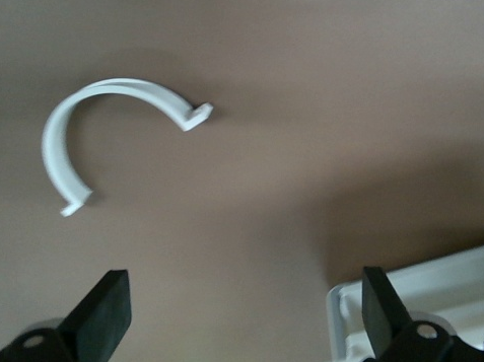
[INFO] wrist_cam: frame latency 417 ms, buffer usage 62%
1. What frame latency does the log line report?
417 ms
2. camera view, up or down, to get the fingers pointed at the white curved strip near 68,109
The answer is up.
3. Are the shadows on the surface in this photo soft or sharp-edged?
Soft and diffuse
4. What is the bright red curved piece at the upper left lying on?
The curved piece is white, not red, and it lies on a plain brownish surface.
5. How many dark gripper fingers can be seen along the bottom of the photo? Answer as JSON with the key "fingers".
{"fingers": 2}
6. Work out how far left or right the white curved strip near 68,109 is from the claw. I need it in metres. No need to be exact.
0.19 m left, roughly.
